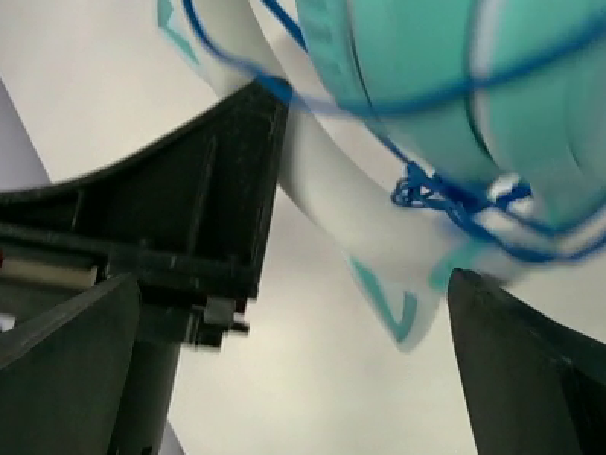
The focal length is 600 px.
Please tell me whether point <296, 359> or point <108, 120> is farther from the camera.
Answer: Point <108, 120>
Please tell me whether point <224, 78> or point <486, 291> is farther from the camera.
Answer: Point <224, 78>
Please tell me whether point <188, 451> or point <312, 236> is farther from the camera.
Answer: Point <188, 451>
